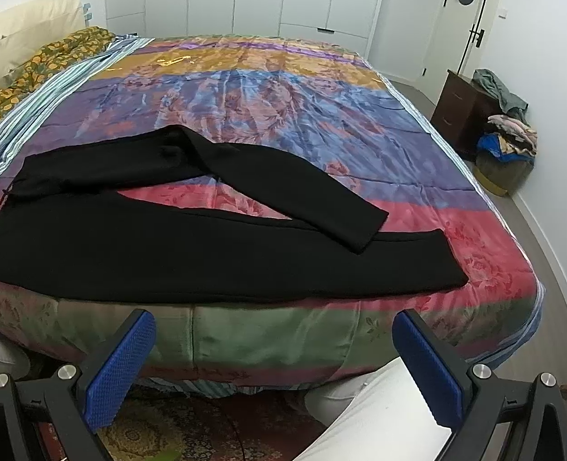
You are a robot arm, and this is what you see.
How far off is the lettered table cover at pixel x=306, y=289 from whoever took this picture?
Lettered table cover not visible
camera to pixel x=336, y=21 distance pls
About 6.1 feet
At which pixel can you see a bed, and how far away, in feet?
x=314, y=109, 2.4 feet
